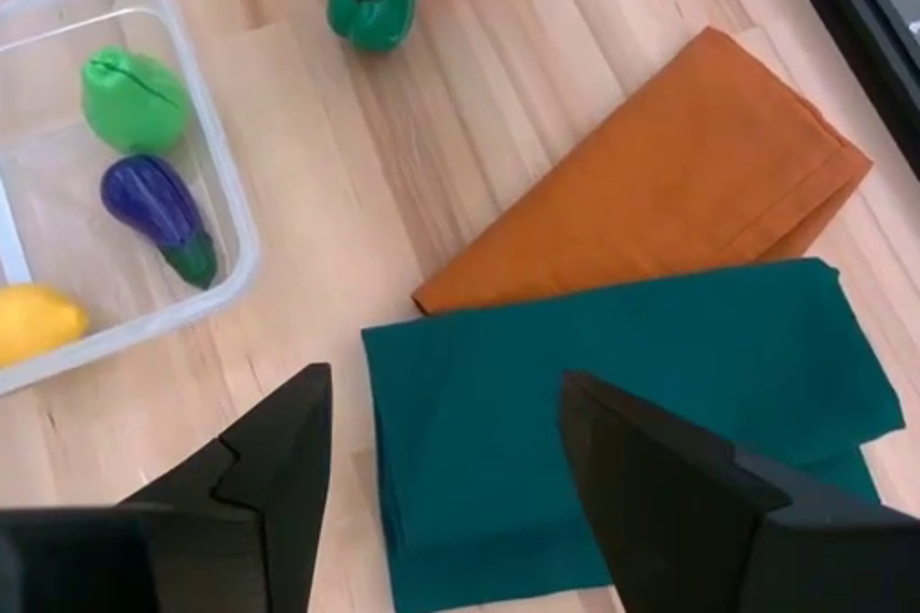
How far does the arm still need to advance before the fingertips are even with the orange cloth near (708, 181)?
1. 0.36 m
2. 0.07 m
3. 0.21 m
4. 0.13 m
Answer: 3.
How far does the arm still need to advance before the fingertips are even with the purple eggplant?
1. 0.32 m
2. 0.57 m
3. 0.18 m
Answer: 3.
How far does the arm still need to advance before the fingertips are even with the dark green cloth near (733, 343)?
1. 0.34 m
2. 0.23 m
3. 0.16 m
4. 0.51 m
Answer: 3.
How far does the arm still need to advance before the fingertips are even with the lemon?
1. 0.26 m
2. 0.48 m
3. 0.14 m
4. 0.89 m
Answer: 3.
If the jaws kept going straight ahead, would they pass within 0.05 m of the purple eggplant?
1. No
2. Yes
Answer: 1.
side-to-side offset of the dark green cloth near (733, 343) from fingertips
1. 0.16 m right
2. 0.16 m left
Answer: 1.
Figure out whether the lemon lies left or right of the hand.
1. left
2. right
Answer: 1.
Need to know: does aligning with the orange cloth near (708, 181) require a leftward move of the jaws?
1. Yes
2. No
Answer: 2.
